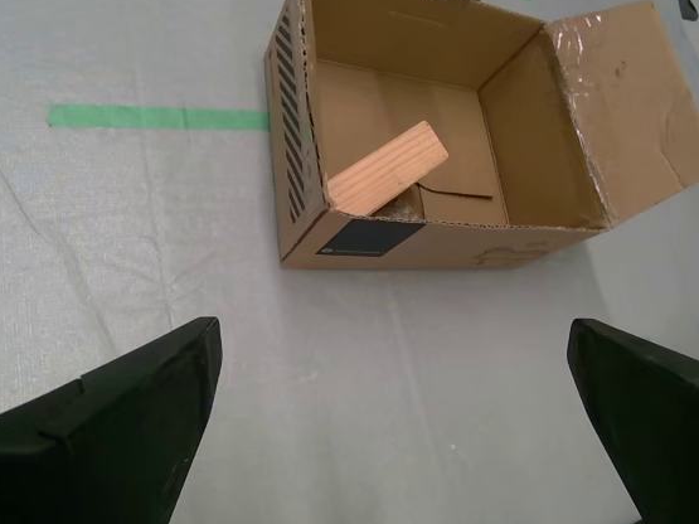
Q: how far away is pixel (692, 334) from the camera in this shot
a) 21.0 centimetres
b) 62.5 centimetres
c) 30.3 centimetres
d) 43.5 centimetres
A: d
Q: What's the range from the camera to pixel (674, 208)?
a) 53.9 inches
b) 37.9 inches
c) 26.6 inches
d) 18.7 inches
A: d
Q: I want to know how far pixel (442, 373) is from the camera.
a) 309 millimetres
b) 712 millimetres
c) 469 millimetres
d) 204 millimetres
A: a
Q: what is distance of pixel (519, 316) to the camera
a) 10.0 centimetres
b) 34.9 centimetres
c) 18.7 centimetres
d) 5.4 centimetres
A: b
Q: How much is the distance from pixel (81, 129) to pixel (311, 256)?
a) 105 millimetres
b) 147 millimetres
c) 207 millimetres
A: b
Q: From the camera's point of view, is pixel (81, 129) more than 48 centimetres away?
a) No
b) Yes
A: a
